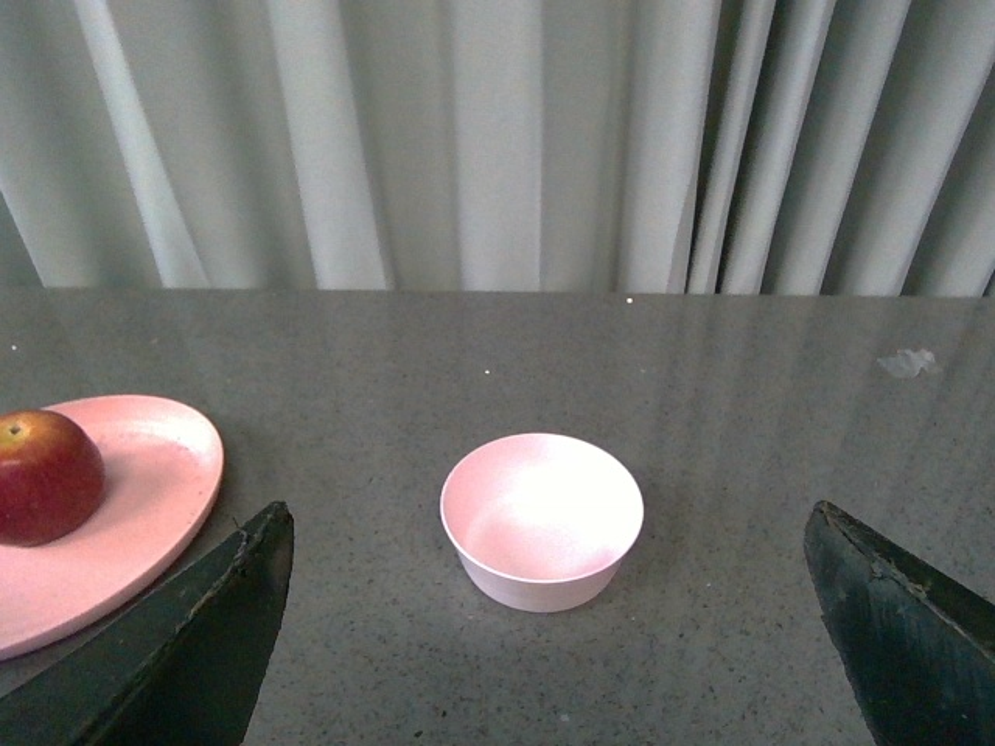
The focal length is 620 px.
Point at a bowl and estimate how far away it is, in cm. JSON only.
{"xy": [541, 519], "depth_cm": 42.3}
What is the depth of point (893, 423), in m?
0.51
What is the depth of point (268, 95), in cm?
63.6
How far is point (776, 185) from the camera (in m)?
0.62
